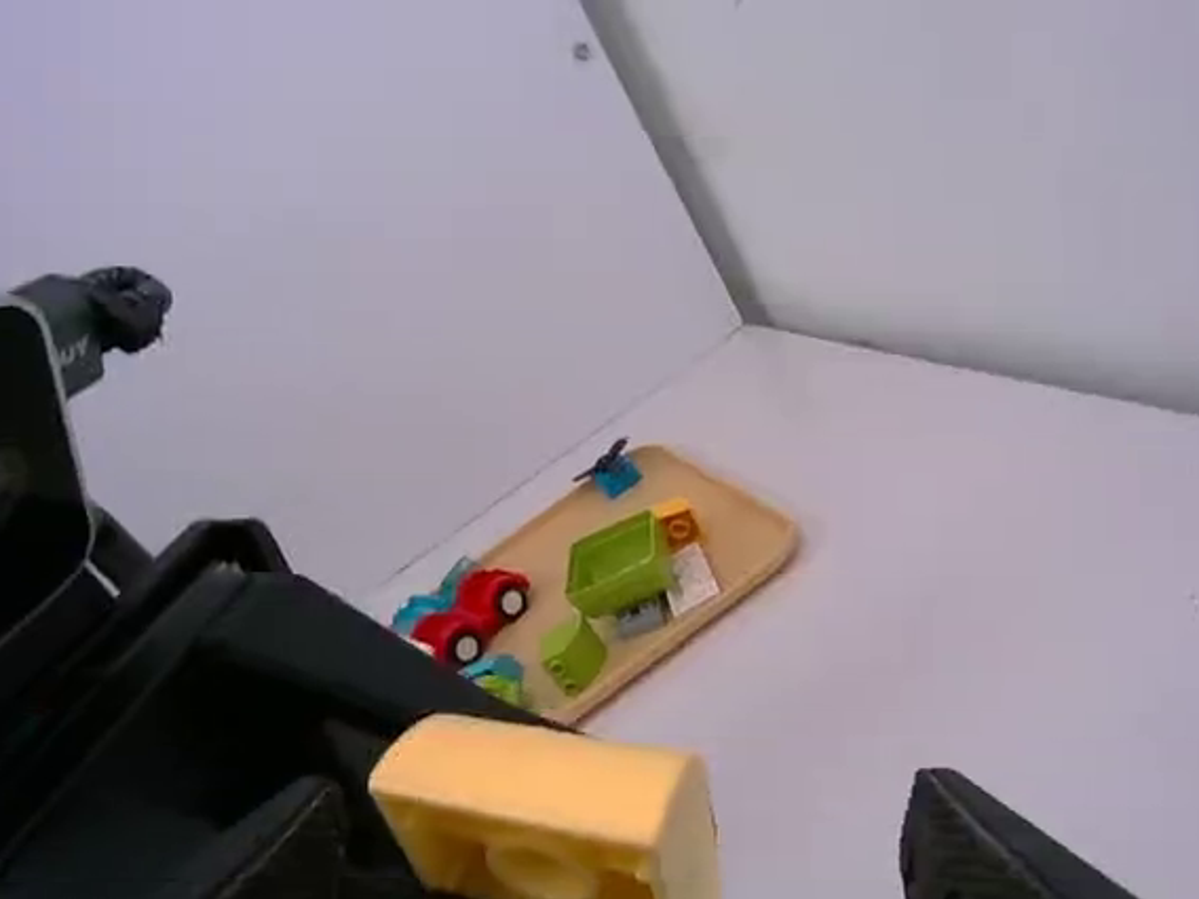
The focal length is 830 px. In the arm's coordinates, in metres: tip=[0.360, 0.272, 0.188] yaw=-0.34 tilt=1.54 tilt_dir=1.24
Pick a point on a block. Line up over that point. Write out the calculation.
Block: pixel (547, 783)
Where the gripper would land: (629, 819)
Gap right in the picture ≈ -0.002 m
Gap up in the picture ≈ -0.004 m
Picture right, in the arm's axes = (cos(yaw), sin(yaw)) = (cos(-0.34), sin(-0.34)) = (0.943, -0.333)
Picture up, in the arm's axes = (-sin(yaw), cos(yaw)) = (0.333, 0.943)
Move = gap right × picture right + gap up × picture up = -0.002 × (0.943, -0.333) + (-0.004) × (0.333, 0.943) = (-0.003, -0.003) m
New position = tip + move = (0.360, 0.272) + (-0.003, -0.003) = (0.357, 0.269) m
Length of the move = √((-0.003)² + (-0.003)²) = 0.004 m
Lined up before moving (within 0.02 m)? 0.004 < 0.02, so yes
